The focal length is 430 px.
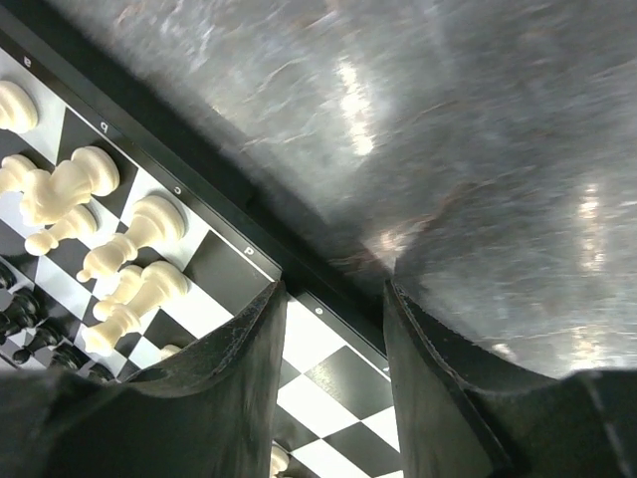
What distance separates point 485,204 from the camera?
0.12 meters

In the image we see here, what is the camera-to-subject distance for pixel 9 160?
6.87 inches

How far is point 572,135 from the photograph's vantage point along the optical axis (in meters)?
0.10

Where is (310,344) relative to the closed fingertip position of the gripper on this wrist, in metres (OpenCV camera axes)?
(-0.008, 0.023, 0.018)

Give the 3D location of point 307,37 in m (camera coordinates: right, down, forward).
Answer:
(-0.003, -0.055, 0.117)

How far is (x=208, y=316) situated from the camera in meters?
0.19

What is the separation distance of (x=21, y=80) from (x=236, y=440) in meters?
0.15

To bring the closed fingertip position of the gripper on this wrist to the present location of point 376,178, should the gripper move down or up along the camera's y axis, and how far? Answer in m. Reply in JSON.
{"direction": "up", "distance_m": 0.037}

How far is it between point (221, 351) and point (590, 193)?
0.10m

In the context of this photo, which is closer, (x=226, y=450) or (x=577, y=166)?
(x=226, y=450)

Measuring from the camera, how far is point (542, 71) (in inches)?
3.84

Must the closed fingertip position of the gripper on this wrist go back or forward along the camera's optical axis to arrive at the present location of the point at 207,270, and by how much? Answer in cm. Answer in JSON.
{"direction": "forward", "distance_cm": 2.0}

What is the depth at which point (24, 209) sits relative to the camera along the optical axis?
15.7 centimetres

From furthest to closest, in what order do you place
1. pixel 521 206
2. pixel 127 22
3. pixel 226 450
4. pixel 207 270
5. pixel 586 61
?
pixel 207 270, pixel 127 22, pixel 521 206, pixel 586 61, pixel 226 450

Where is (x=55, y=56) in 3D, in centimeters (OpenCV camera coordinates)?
(-8.5, -5.9, 14.1)

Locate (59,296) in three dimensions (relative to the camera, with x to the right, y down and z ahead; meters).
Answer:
(-0.138, 0.031, 0.235)

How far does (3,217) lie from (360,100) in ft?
0.63

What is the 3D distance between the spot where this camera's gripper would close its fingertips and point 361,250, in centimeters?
1.7

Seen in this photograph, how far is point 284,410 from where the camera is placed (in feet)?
0.68

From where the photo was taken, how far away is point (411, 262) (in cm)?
14.4

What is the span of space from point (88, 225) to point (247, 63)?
10.2cm

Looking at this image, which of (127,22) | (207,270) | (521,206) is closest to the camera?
(521,206)

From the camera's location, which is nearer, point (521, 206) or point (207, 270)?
point (521, 206)

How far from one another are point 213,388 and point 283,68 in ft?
0.31

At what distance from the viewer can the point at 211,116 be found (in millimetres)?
145

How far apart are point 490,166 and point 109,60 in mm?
130

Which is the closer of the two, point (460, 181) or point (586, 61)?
point (586, 61)
